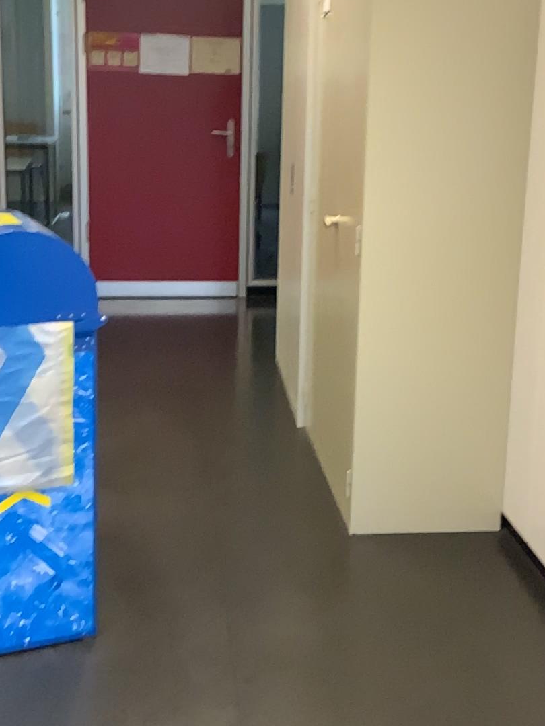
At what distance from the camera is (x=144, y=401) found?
4.71 metres

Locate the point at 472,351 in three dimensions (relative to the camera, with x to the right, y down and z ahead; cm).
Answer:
(63, -4, 337)

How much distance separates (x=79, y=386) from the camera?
266 centimetres

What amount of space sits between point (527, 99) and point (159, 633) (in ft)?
6.12

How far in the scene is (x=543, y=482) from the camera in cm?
323

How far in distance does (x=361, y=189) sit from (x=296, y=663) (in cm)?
135

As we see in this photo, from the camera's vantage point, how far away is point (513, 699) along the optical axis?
8.57 feet

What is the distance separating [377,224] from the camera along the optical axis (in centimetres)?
321

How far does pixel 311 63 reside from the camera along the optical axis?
4247 mm

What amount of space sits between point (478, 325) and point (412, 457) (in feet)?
1.53

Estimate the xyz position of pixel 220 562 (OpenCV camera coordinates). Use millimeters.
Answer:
(-155, 594, 3266)

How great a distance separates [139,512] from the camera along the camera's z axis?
3.61m

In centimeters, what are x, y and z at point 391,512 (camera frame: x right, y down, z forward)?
(38, 48, 349)

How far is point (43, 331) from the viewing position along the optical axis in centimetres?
259

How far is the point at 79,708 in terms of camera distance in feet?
8.31
